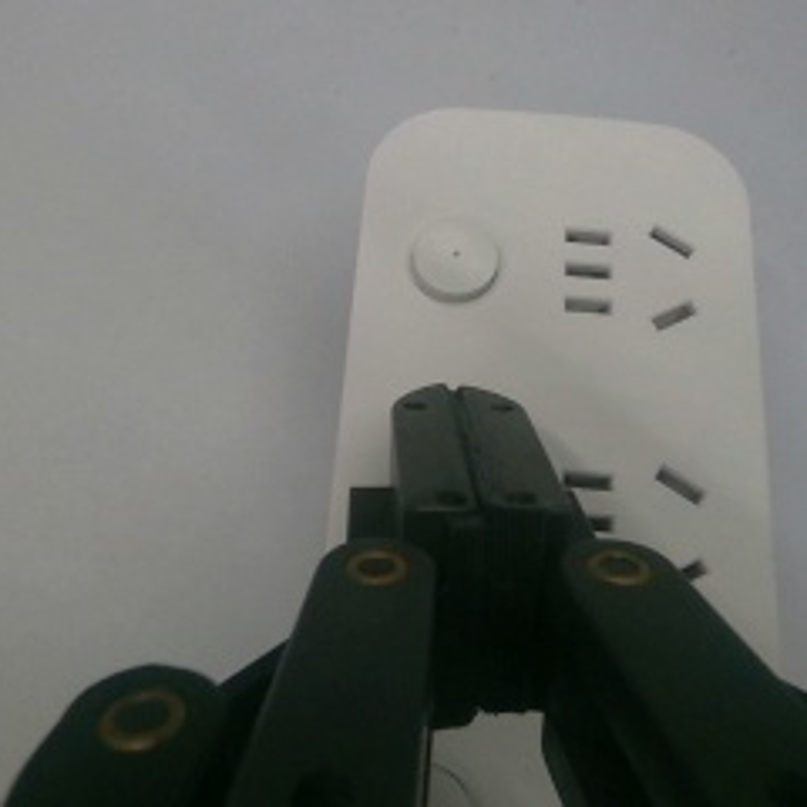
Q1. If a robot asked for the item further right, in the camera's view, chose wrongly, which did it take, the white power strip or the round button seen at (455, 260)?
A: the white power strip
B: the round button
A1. B

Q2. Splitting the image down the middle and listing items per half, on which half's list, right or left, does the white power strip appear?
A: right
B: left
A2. A

